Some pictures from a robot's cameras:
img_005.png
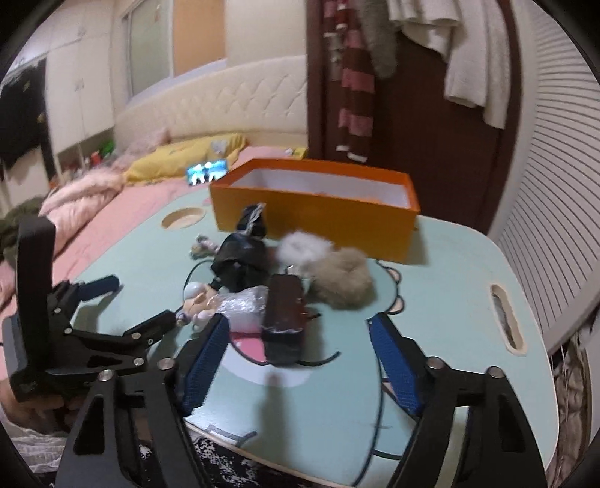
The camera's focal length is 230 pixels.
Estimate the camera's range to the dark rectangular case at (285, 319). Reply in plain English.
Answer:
The scene depth at the dark rectangular case at (285, 319) is 139 millimeters.
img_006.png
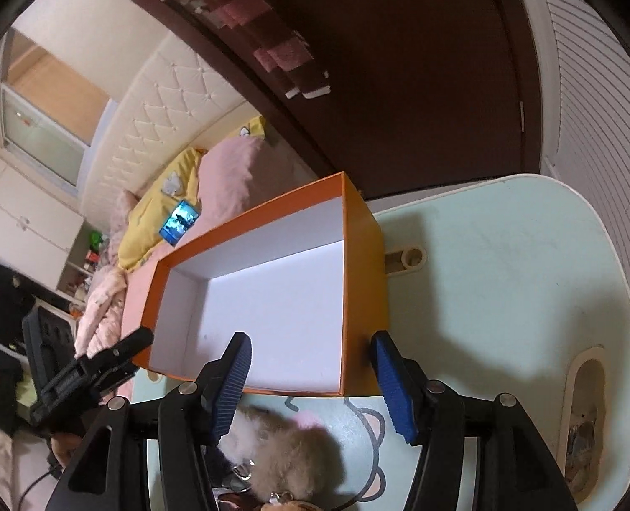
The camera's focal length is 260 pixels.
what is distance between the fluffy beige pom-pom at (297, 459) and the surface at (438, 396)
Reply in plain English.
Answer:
A string stretched from the fluffy beige pom-pom at (297, 459) to the surface at (438, 396) would measure 103 millimeters.
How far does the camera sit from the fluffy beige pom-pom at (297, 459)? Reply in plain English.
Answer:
The fluffy beige pom-pom at (297, 459) lies at roughly 116 millimeters from the camera.
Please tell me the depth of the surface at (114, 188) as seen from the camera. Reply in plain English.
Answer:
The surface at (114, 188) lies at roughly 1096 millimeters from the camera.
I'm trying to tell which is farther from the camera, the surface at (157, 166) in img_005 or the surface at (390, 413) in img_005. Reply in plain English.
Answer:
Between the surface at (157, 166) in img_005 and the surface at (390, 413) in img_005, the object deeper in the scene is the surface at (157, 166) in img_005.
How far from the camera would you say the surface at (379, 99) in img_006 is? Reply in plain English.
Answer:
Along the camera's viewing axis, the surface at (379, 99) in img_006 is 595 millimeters out.
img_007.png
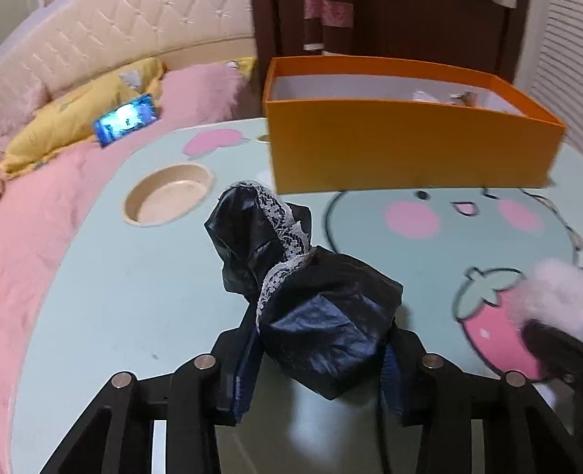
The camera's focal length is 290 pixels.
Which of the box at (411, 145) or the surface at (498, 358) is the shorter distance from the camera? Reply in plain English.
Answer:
In the depth comparison of the box at (411, 145) and the surface at (498, 358), the closer one is the surface at (498, 358).
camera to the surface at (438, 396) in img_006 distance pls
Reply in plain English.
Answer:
Looking through the camera, the surface at (438, 396) in img_006 is about 66 millimeters away.
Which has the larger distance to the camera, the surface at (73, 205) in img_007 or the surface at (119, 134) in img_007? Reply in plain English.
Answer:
Comparing how far the surface at (73, 205) in img_007 and the surface at (119, 134) in img_007 are from the camera, the farther is the surface at (119, 134) in img_007.
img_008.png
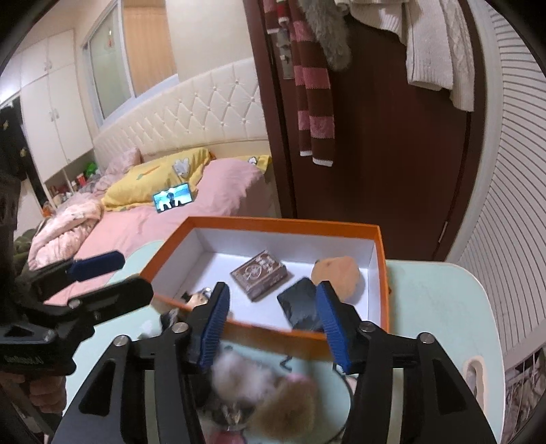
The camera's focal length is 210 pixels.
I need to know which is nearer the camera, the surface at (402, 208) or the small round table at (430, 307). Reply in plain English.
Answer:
Comparing the surface at (402, 208) and the small round table at (430, 307), the smaller distance from the camera belongs to the small round table at (430, 307).
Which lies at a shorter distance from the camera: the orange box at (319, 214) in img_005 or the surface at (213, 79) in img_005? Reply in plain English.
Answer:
Comparing how far the orange box at (319, 214) in img_005 and the surface at (213, 79) in img_005 are from the camera, the nearer is the orange box at (319, 214) in img_005.
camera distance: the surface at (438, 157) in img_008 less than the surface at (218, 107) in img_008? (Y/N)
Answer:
Y
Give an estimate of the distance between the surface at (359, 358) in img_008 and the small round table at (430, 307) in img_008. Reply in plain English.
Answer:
In the real scene, the surface at (359, 358) in img_008 and the small round table at (430, 307) in img_008 are separated by 191 millimeters, point to point.
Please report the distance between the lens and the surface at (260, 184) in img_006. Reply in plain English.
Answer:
From the lens, the surface at (260, 184) in img_006 is about 670 millimeters away.
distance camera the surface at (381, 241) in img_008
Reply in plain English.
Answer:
From where the picture was taken, the surface at (381, 241) in img_008 is about 183 millimeters away.
